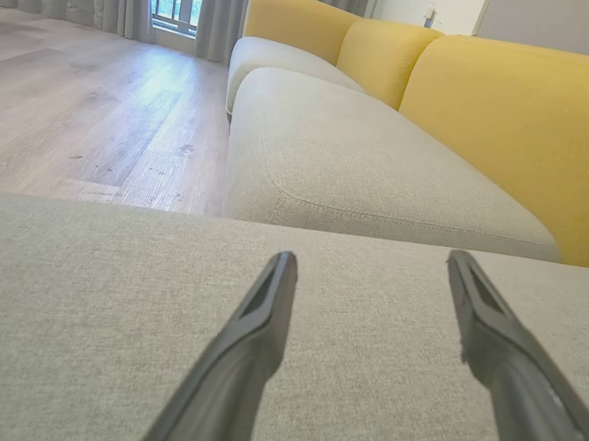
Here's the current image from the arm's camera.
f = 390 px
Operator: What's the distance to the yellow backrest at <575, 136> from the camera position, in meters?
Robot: Approximately 0.684 m
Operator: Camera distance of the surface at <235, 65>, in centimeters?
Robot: Approximately 181.5 cm
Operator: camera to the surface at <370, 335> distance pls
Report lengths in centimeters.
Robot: Approximately 22.5 cm
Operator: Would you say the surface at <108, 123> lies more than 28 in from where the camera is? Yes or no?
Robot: Yes
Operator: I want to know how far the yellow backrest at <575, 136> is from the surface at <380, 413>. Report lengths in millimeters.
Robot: Approximately 768 mm
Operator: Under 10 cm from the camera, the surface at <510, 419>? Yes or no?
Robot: Yes
